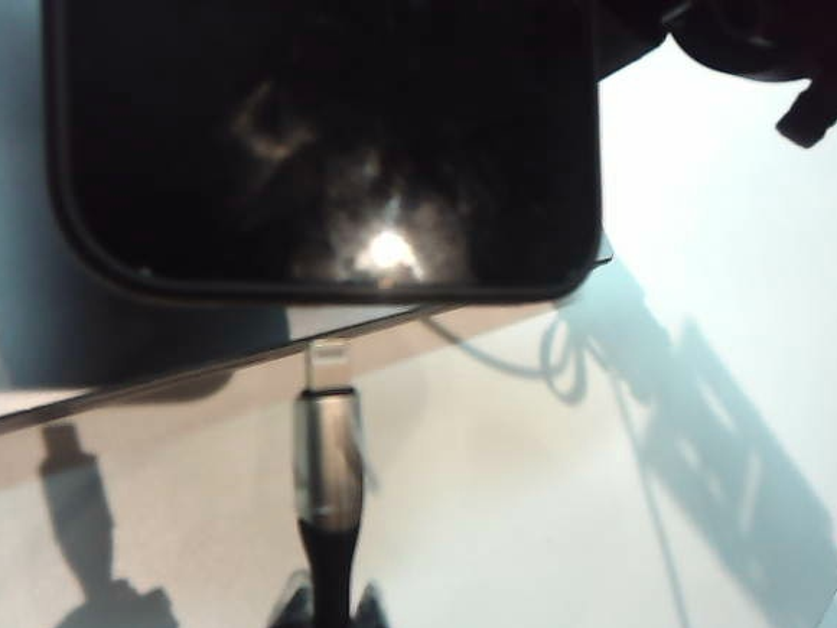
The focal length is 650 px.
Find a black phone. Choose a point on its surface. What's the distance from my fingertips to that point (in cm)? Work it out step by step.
Where the fingertips would meet: at (333, 611), depth ≈ 9.5 cm
Black phone: at (251, 150), depth ≈ 8.0 cm
Forward = object depth - fingertip depth = 8.0 - 9.5 = -1.5 cm
Right of the fingertips ≈ -0.9 cm
Down from the fingertips ≈ -6.2 cm
Straight-line distance = sqrt(forward^2 + right^2 + down^2) = sqrt((-1.5)^2 + (-0.9)^2 + (-6.2)^2) = 6.4 cm
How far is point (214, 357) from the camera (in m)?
0.146
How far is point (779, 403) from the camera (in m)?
0.370
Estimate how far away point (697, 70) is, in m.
0.474
